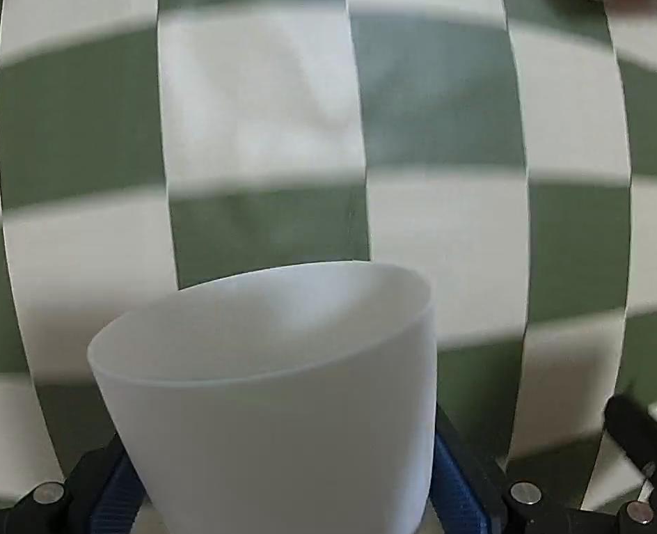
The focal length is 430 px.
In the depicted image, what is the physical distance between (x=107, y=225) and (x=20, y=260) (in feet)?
0.174

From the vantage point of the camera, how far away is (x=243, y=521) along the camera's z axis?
0.225 feet

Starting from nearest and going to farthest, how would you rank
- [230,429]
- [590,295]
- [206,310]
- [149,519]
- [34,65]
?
[230,429] → [206,310] → [34,65] → [149,519] → [590,295]

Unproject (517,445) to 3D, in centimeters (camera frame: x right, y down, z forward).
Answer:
(12.3, 11.0, 23.5)

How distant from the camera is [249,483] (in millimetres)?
66

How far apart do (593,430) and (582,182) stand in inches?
6.76

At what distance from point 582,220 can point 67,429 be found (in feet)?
1.035

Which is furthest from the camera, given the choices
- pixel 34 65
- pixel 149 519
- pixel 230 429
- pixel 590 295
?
pixel 590 295

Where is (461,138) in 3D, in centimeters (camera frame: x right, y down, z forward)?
(6.7, -6.4, 19.9)

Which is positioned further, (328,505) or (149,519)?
(149,519)

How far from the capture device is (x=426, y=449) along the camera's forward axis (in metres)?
0.087

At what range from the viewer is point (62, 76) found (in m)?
0.163

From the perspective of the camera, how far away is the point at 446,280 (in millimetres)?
209

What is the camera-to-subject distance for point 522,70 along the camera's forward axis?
199mm

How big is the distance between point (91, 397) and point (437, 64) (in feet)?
0.804

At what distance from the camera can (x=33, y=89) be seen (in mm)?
161

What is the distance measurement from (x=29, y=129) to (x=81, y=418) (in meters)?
0.154

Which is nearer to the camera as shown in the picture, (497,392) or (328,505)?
(328,505)

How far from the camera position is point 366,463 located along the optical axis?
72 millimetres

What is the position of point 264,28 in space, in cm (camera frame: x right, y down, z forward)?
(-2.7, -11.2, 17.7)

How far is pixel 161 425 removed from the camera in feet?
0.213

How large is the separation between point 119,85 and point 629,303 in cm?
32.5

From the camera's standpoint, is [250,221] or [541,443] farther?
[541,443]
